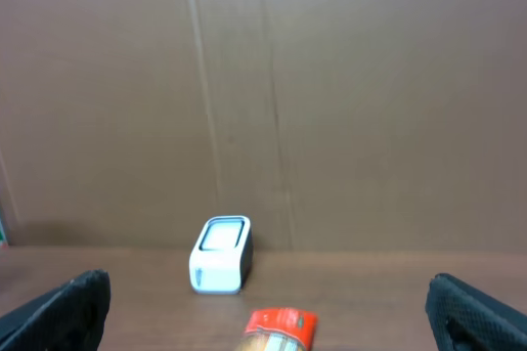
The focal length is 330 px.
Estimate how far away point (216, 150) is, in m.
0.68
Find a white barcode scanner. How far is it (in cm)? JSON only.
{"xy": [222, 253], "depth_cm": 54.9}
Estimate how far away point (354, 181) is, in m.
0.61
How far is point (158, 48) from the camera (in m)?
0.67
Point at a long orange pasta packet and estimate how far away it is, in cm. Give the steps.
Pixel: (280, 327)
Edges: (246, 330), (314, 330)
Size in the image = 314 - 246 = 68 px
Physical size ≈ 8.4 cm
Depth = focal length · physical size / size in the image = 330 · 8.4 / 68 = 40.8 cm
